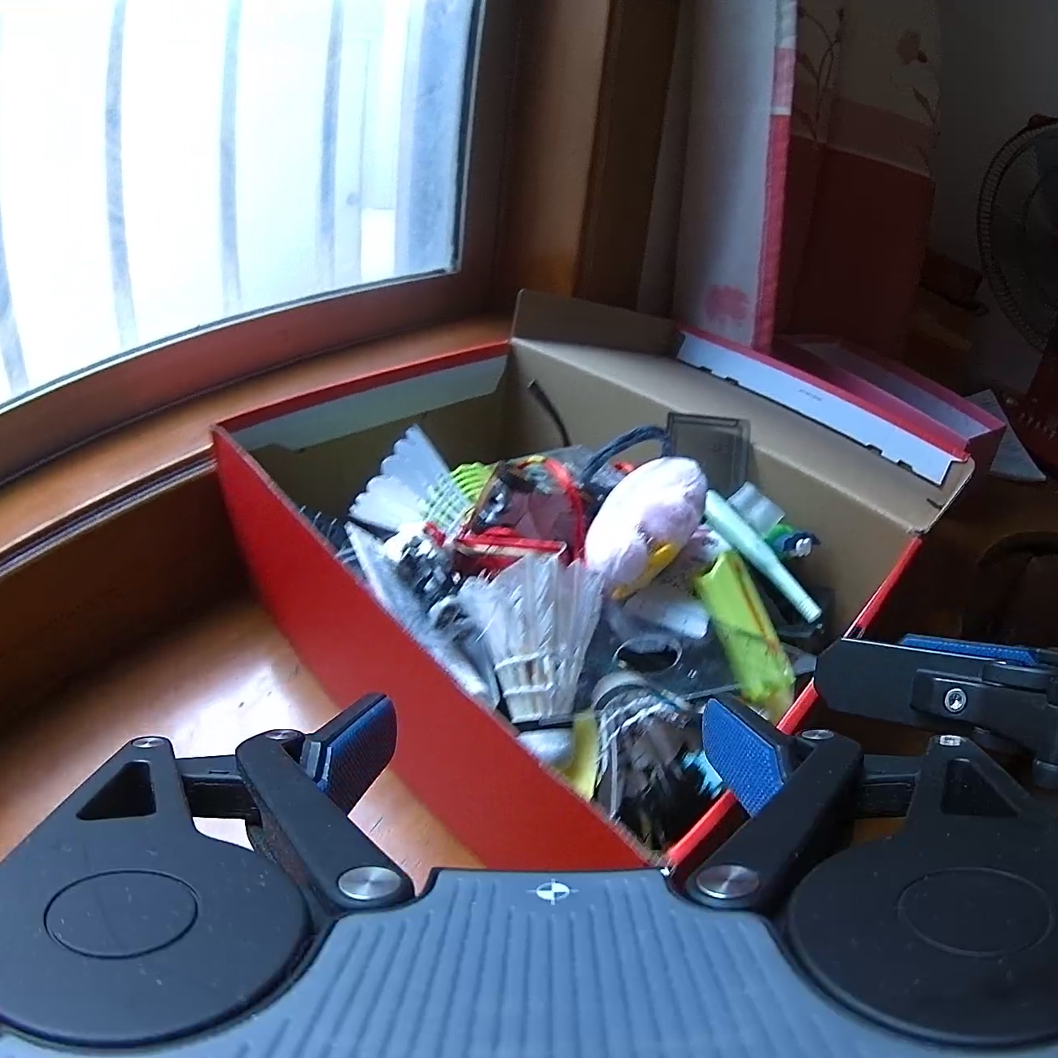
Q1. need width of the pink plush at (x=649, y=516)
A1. ~0.039 metres.

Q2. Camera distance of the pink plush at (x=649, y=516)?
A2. ~0.259 metres.

